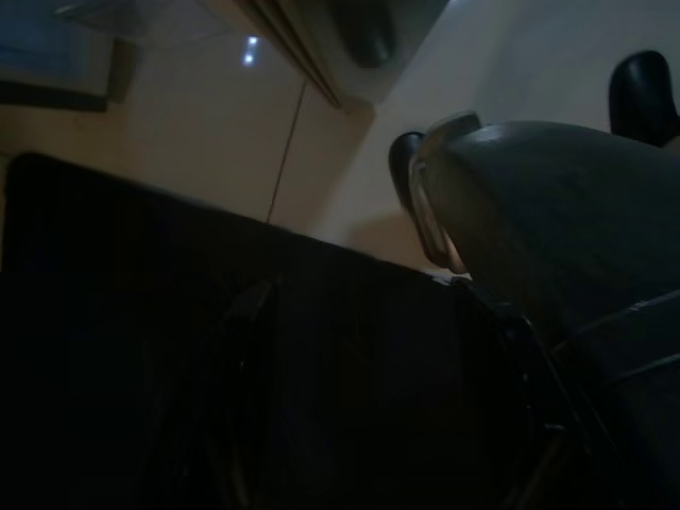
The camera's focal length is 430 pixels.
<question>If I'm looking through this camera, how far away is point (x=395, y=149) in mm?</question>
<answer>591 millimeters.</answer>
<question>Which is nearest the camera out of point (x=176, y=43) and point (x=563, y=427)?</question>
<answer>Point (x=563, y=427).</answer>
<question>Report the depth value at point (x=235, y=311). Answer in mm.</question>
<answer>90 millimeters.</answer>
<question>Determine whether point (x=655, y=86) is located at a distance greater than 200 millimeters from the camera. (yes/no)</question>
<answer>Yes.</answer>
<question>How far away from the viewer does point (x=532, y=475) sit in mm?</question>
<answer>69 millimeters.</answer>
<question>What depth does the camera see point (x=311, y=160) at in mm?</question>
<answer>619 millimeters.</answer>
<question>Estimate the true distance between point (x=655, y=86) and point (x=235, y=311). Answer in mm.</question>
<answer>649 millimeters.</answer>
